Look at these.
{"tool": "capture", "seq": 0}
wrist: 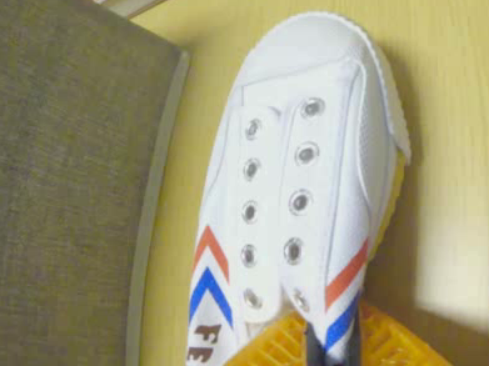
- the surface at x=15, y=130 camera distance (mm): 194
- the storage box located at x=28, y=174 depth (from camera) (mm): 201
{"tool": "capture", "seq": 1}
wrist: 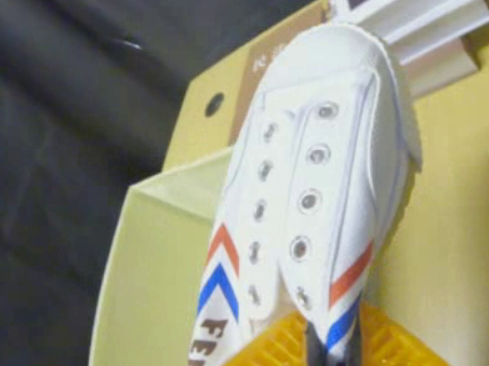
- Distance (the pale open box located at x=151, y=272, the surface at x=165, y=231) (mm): 54
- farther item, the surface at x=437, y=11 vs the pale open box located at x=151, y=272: pale open box located at x=151, y=272
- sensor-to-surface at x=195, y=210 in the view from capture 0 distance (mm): 236
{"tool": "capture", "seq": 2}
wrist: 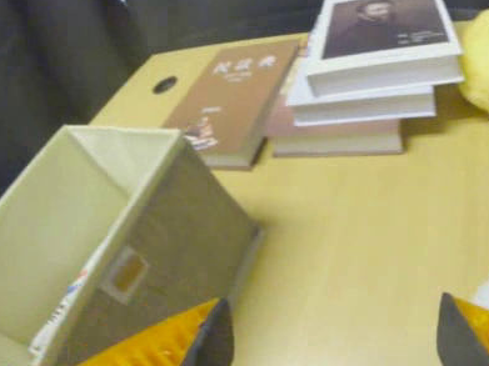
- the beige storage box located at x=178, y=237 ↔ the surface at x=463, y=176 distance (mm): 266
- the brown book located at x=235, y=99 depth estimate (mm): 554
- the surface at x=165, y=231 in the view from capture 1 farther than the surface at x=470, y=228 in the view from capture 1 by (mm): 166
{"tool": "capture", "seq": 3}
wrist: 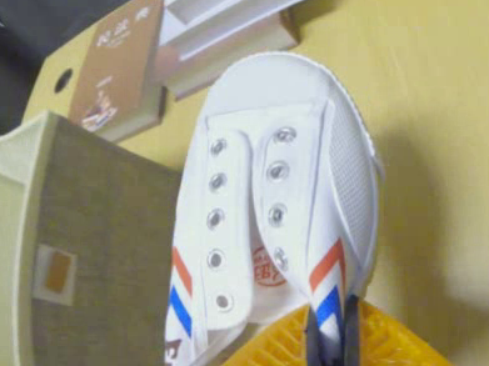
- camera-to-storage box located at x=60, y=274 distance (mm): 268
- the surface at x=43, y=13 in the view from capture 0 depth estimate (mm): 198
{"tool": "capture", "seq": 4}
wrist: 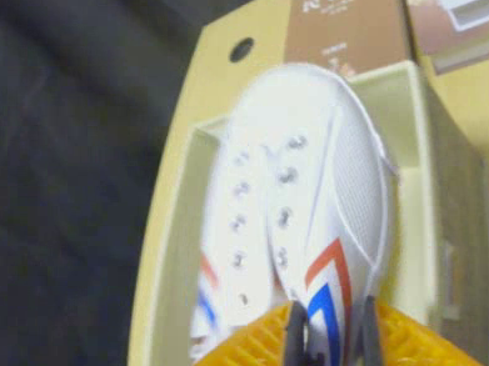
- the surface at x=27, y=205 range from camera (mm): 694
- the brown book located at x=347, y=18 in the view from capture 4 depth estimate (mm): 427
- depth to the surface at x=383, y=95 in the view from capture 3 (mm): 292
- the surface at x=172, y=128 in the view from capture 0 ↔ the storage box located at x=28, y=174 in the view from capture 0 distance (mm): 106
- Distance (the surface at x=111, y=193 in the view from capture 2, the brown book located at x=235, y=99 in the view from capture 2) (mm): 221
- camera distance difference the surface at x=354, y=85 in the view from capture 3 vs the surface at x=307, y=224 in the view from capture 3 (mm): 172
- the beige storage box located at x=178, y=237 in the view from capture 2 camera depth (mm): 312
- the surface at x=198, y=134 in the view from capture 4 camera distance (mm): 290
